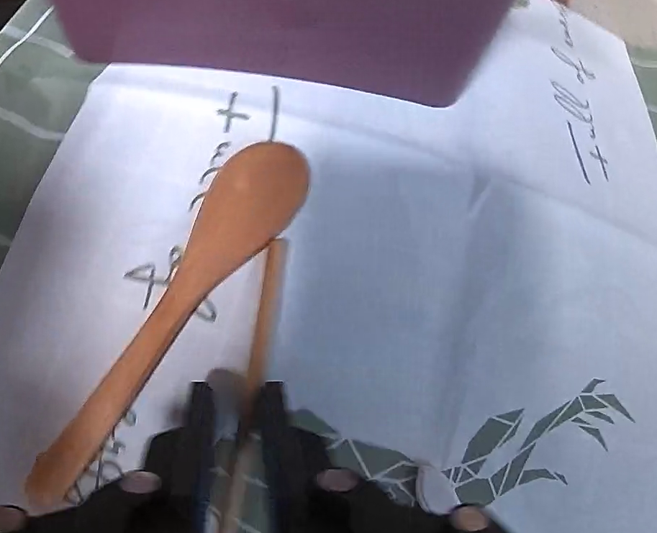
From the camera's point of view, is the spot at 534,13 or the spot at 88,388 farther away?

the spot at 534,13

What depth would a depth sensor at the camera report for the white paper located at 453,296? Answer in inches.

approx. 5.9 inches

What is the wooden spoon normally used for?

It is normally used for stirring or serving food.

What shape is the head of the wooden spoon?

The head of the spoon is a rounded oval.

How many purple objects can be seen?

There is one purple object.

